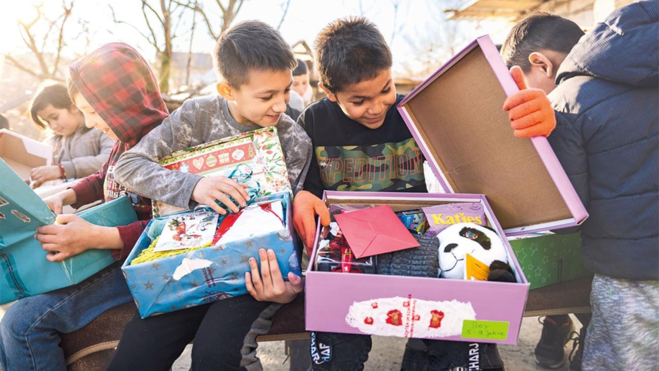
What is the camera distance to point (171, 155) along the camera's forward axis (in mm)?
1373

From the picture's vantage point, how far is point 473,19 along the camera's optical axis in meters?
7.75

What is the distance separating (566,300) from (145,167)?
1.41 metres

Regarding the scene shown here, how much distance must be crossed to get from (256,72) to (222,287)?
696 millimetres

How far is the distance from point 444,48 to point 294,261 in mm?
10338

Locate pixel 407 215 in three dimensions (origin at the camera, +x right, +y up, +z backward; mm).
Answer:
(233, -92, -1261)

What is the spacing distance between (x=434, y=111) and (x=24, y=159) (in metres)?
2.35

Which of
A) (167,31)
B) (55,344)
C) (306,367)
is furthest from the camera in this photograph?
(167,31)

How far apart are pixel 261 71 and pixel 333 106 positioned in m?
0.36

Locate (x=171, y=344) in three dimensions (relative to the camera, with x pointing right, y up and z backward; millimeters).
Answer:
(-451, -454, -1197)

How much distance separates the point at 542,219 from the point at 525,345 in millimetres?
1123

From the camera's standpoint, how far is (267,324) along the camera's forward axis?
4.07 feet

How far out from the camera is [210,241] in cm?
107

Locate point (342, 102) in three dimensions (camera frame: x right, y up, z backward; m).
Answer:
(0.05, 0.30, -1.52)

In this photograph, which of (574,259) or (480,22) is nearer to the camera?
(574,259)

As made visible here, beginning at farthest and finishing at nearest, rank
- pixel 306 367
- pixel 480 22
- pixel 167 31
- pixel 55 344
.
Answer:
pixel 480 22, pixel 167 31, pixel 306 367, pixel 55 344

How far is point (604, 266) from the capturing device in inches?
46.9

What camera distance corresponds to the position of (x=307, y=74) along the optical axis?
3738 millimetres

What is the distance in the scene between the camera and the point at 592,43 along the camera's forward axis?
1.18 meters

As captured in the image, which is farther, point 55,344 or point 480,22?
point 480,22

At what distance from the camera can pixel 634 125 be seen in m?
1.15

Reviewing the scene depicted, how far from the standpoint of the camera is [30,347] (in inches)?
47.8
